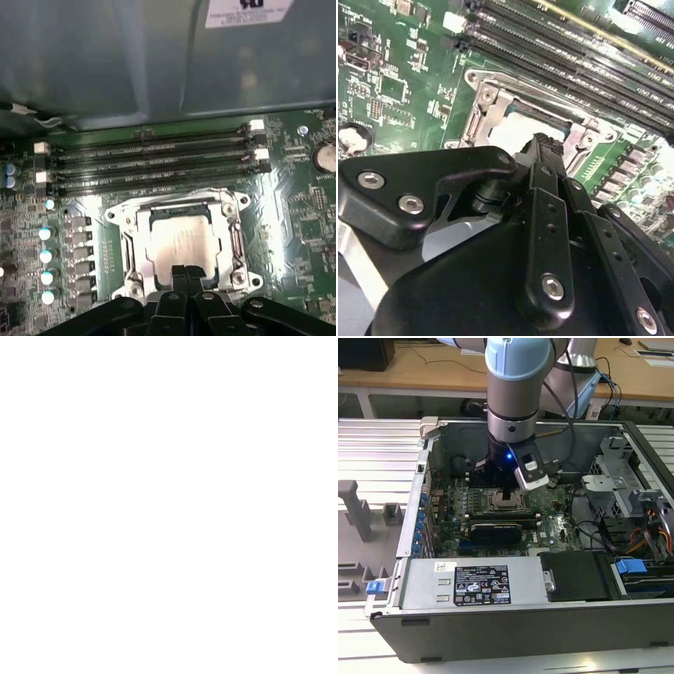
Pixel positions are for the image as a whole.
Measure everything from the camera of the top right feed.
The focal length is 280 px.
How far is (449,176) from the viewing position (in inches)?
3.44

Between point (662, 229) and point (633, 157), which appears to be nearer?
point (633, 157)

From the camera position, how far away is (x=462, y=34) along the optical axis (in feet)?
0.468

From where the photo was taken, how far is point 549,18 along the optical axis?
0.138 meters

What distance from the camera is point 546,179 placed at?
0.113m

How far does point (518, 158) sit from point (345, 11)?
12.5cm

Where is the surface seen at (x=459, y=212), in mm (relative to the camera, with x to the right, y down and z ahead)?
(-17, 16, 104)

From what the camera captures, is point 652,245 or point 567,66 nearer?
point 652,245

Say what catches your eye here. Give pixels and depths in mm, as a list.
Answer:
- cpu cover [484,104]: 172 mm

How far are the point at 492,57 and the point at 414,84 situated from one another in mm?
55

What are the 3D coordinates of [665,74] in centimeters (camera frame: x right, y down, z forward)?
(8.8, -5.2, 14.6)

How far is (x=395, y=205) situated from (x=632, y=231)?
0.284ft

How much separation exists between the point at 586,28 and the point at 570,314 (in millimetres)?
133

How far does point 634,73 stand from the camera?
14.9 centimetres

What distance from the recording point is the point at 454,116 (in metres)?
0.186

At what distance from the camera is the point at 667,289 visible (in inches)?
3.40

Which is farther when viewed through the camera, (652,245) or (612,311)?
(652,245)

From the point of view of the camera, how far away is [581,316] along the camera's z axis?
0.216ft
